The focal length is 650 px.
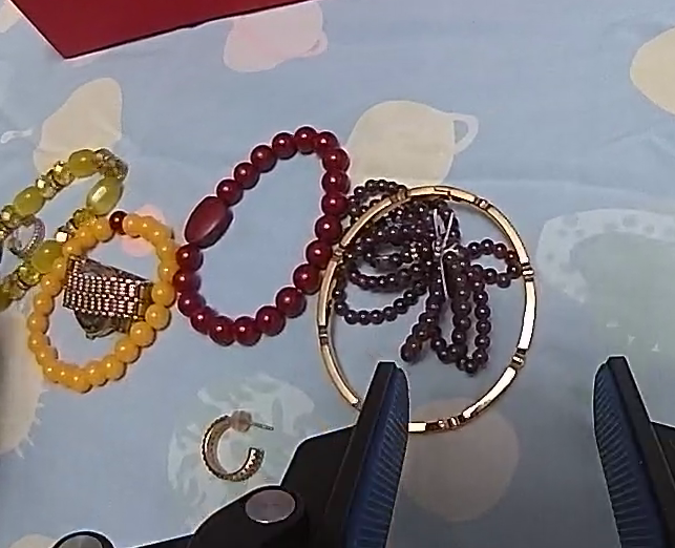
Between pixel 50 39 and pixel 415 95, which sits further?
pixel 50 39

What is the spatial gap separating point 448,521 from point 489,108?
115mm

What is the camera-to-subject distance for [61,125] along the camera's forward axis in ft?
0.869

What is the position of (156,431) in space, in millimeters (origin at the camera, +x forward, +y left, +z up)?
(183, 54, -46)

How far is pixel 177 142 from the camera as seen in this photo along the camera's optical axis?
0.228 metres

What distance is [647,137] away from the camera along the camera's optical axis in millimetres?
159

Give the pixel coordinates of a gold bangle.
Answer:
[434,294]

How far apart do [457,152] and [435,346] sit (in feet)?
0.190

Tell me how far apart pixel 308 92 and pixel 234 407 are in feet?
0.343

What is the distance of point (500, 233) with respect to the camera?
0.165 m

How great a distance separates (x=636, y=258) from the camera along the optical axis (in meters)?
0.148

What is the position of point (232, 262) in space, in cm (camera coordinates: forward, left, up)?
(19.6, 3.2, 0.3)

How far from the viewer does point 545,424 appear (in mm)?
142

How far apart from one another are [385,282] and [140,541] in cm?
10.3

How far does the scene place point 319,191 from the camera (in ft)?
0.636

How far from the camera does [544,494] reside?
0.136 m

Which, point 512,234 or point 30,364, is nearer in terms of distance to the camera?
point 512,234

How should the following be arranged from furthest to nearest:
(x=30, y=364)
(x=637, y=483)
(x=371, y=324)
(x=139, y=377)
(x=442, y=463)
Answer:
(x=30, y=364) > (x=139, y=377) > (x=371, y=324) > (x=442, y=463) > (x=637, y=483)
